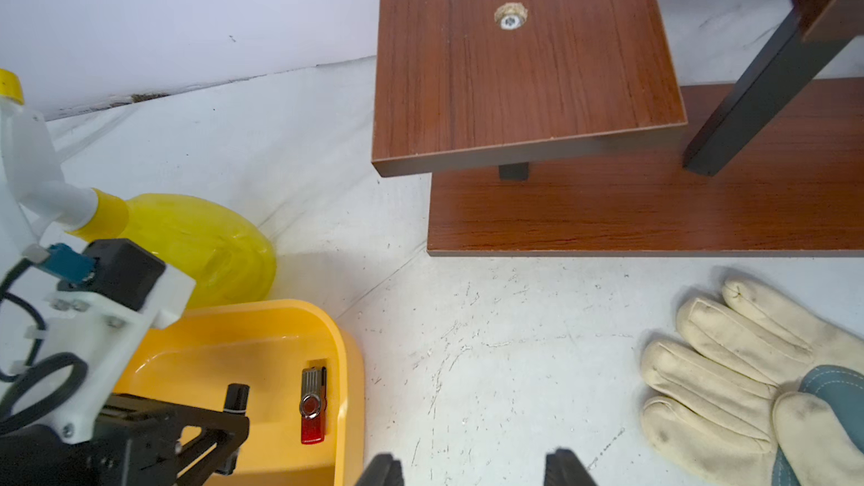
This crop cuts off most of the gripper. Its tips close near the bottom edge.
For a straight-on approach to the wood-grain stepped stand at pixel (518, 48), shift the end effector 0.024 m right and 0.093 m up.
The approach depth from the fingertips to the work glove at pixel (779, 411) is about 0.127 m.
With respect to the gripper tips, the lateral displacement of the work glove at pixel (779, 411) is 0.214 m right.
The remaining forward travel before the fingers are even with the wood-grain stepped stand at pixel (518, 48) is 0.158 m.
